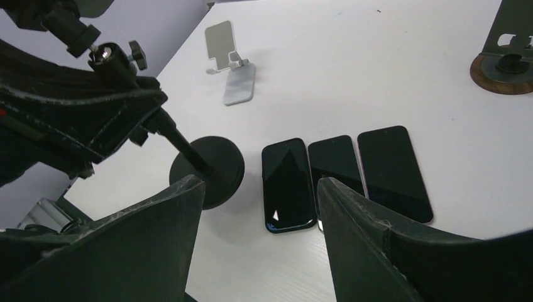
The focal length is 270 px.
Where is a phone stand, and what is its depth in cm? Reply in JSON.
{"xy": [219, 33], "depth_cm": 53.5}
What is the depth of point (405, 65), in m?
0.462
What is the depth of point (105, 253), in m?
0.058
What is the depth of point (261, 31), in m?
0.684
